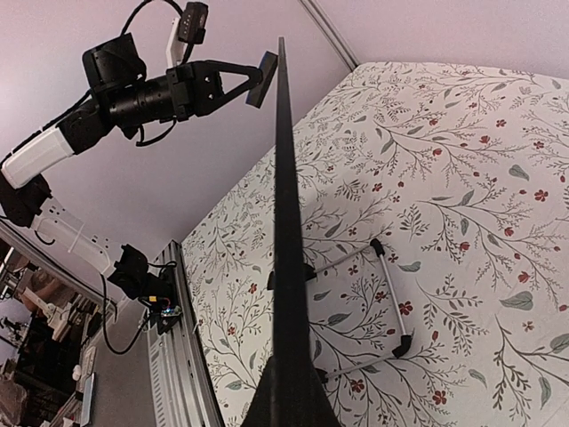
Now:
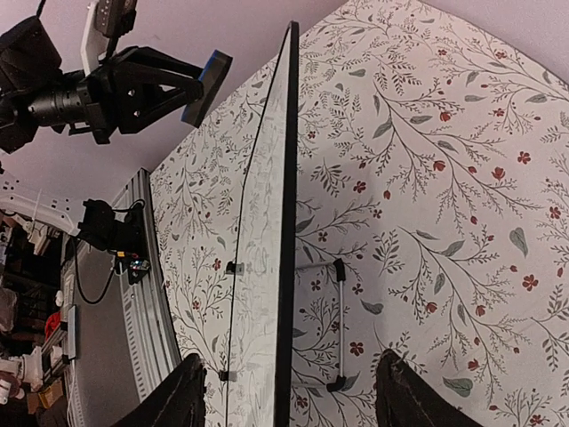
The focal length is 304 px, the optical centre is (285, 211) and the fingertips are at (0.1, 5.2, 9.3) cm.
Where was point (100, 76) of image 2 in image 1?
[184, 65]
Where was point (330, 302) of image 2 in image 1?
[369, 278]
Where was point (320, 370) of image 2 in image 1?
[372, 344]
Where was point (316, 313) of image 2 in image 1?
[357, 292]
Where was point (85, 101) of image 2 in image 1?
[173, 82]
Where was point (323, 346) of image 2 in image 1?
[370, 319]
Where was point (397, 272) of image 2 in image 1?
[425, 232]
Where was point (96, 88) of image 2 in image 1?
[181, 73]
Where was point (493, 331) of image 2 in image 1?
[528, 242]
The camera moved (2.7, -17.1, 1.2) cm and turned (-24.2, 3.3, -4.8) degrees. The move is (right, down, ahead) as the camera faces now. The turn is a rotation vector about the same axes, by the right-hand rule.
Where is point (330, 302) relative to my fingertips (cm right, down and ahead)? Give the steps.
In image 1: (369, 278)
Lens distortion: small
With the camera's turn undone = (369, 278) rotated by (24.2, -3.3, 4.8) degrees = (349, 154)
Shift in y = 154 - 302 = -148 px
Pixels from centre = 154 - 211 = -57 px
Depth = (focal length * move down - pixels from centre * move ahead) / shift = (304 * (-17.1) - (-57) * 1.2) / (-148) = (-5198.4 - (-68.4)) / (-148) = -5130 / (-148) = 34.7 cm
Right of the camera ~ 5.3 cm
Down from the camera ~ 10.8 cm
From the fingertips = (right, down, depth) - fingertips = (5.3, 10.8, 34.7) - (0.1, 5.2, 9.3) = (5.2, 5.6, 25.4) cm
Between the fingers? no
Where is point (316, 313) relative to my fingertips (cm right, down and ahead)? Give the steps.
In image 1: (357, 292)
Lens distortion: small
With the camera's turn undone = (357, 292) rotated by (24.2, -3.3, 4.8) degrees = (336, 166)
Shift in y = 166 - 313 = -147 px
Pixels from centre = 166 - 211 = -45 px
Depth = (focal length * move down - pixels from centre * move ahead) / shift = (304 * (-17.1) - (-45) * 1.2) / (-147) = (-5198.4 - (-54)) / (-147) = -5144.4 / (-147) = 35.0 cm
Right of the camera ~ 3.6 cm
Down from the camera ~ 12.2 cm
From the fingertips = (right, down, depth) - fingertips = (3.6, 12.2, 35.0) - (0.1, 5.2, 9.3) = (3.5, 7.0, 25.7) cm
Between the fingers? no
